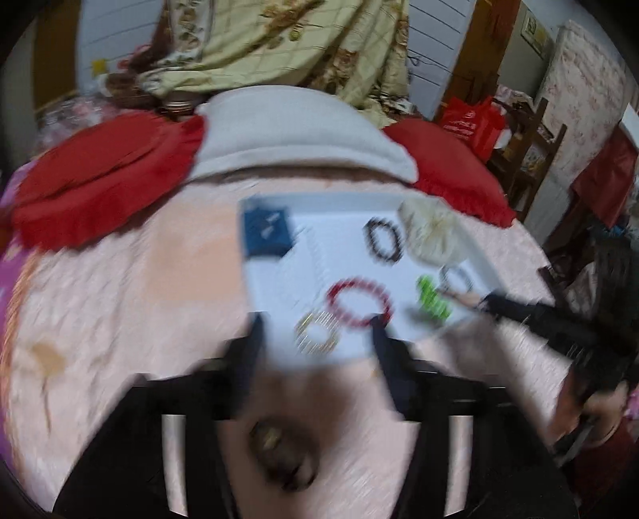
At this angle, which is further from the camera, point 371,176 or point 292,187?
point 371,176

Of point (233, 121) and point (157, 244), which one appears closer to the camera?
point (157, 244)

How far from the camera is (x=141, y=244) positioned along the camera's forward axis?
0.777 ft

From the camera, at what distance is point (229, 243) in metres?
0.280

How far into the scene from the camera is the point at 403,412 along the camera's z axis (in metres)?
0.075

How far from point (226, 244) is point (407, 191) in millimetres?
350

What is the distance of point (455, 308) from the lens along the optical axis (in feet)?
0.929

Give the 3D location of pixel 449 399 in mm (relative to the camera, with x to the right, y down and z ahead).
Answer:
(43, 44, 61)

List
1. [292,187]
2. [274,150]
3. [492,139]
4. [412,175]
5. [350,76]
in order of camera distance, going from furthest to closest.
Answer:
[492,139] > [350,76] > [412,175] > [292,187] > [274,150]

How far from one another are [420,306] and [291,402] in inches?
7.23

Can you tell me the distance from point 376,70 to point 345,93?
160 millimetres

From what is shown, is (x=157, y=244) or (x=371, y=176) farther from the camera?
(x=371, y=176)

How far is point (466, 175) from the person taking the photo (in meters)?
0.455

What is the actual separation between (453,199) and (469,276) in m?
0.210

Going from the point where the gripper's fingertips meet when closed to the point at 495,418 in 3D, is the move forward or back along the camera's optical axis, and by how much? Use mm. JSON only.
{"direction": "back", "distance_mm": 80}

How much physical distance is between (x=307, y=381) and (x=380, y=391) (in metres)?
0.070

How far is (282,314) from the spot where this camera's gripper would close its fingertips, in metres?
0.111

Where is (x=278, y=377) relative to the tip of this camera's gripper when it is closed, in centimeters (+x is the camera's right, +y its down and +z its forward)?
(-3.2, 6.6, 6.4)

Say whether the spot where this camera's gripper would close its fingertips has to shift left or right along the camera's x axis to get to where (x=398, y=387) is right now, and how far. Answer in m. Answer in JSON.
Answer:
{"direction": "right", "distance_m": 0.032}

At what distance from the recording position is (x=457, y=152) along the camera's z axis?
1.568ft

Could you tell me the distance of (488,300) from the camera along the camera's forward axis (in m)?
0.168

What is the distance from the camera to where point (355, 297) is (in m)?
0.265

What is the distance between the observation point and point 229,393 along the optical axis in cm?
7.5

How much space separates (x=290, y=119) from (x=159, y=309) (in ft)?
1.068

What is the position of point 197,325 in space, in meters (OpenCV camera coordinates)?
(-0.112, 0.061, 0.208)

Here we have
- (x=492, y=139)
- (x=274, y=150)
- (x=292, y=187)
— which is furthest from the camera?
(x=492, y=139)

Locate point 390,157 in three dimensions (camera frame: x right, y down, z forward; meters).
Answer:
(0.134, -0.187, 0.399)
